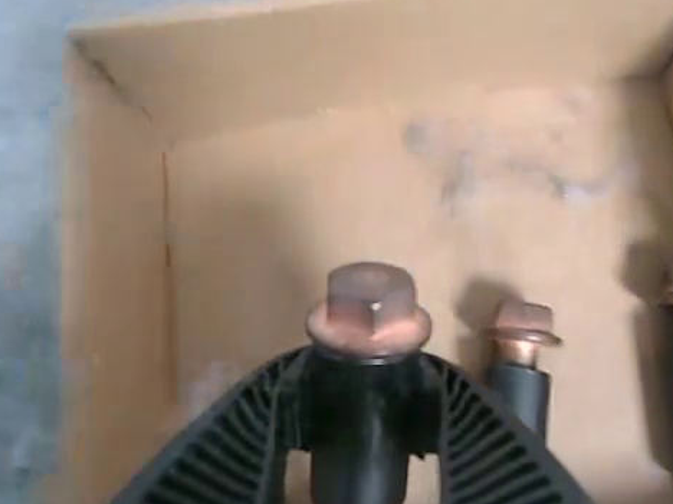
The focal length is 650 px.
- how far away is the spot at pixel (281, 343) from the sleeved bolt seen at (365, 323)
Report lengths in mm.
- 82 mm
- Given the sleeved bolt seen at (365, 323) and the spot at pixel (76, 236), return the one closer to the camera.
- the sleeved bolt seen at (365, 323)
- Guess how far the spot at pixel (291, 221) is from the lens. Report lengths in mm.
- 194 mm
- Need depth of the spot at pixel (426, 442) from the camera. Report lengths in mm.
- 111 mm
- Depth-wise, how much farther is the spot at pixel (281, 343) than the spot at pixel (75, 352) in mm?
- 40 mm
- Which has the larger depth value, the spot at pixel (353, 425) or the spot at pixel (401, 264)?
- the spot at pixel (401, 264)
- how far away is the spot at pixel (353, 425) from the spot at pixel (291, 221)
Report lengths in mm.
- 94 mm
